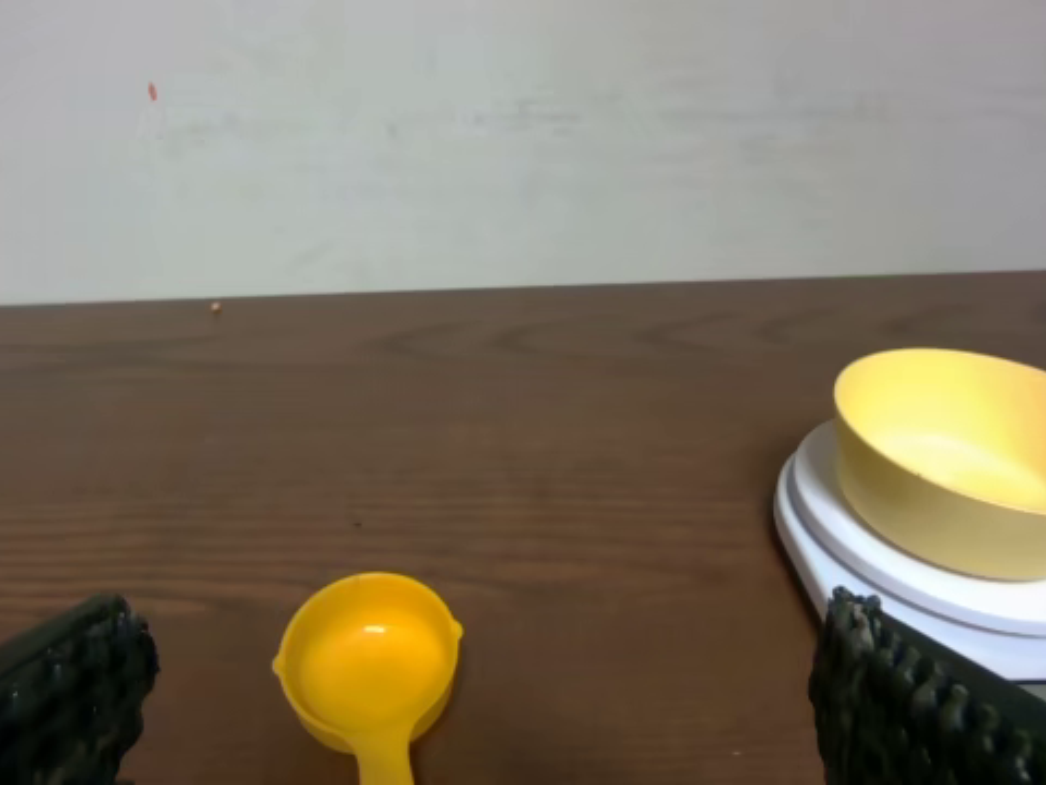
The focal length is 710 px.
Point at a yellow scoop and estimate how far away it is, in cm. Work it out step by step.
Position in the image: (369, 644)
Endpoints: (284, 635), (443, 706)
Apparent span = √((443 - 284)² + (706 - 635)²) = 174 px
True span ≈ 6.5 cm
Depth = focal length · true span / apparent span = 710 · 6.5 / 174 = 26.5 cm
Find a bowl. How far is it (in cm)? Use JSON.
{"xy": [999, 467], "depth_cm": 32.3}
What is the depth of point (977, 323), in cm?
55.0
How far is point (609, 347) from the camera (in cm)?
51.8
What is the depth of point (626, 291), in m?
0.603
